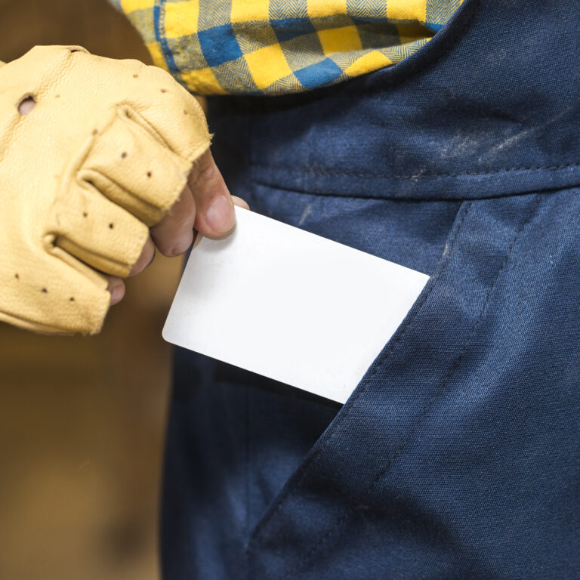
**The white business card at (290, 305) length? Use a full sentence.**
Tip to tip, the white business card at (290, 305) measures about 8.1 cm.

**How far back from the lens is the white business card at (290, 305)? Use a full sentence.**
The depth of the white business card at (290, 305) is 26.9 cm.

